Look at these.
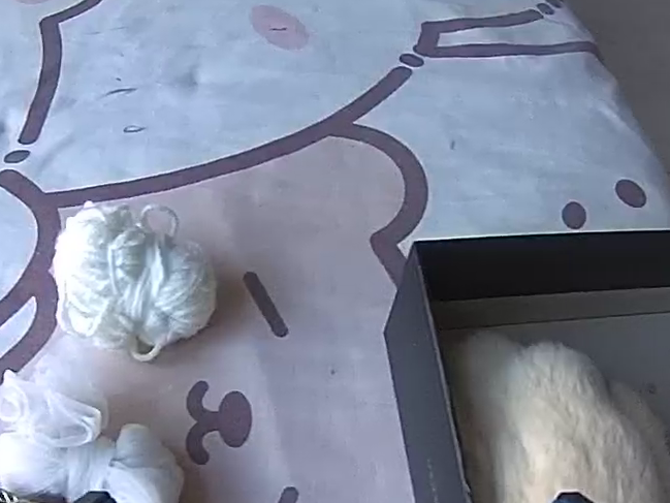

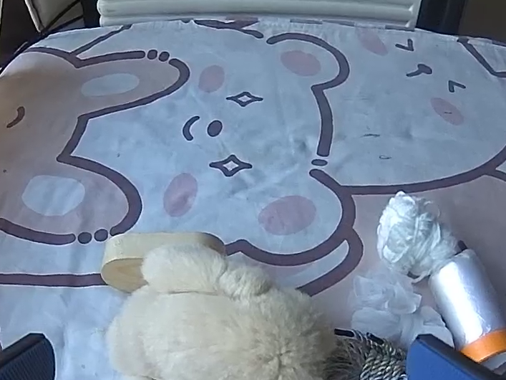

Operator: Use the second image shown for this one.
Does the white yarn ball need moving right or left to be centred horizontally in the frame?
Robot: Left.
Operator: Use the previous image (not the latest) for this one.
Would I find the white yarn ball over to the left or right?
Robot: Left.
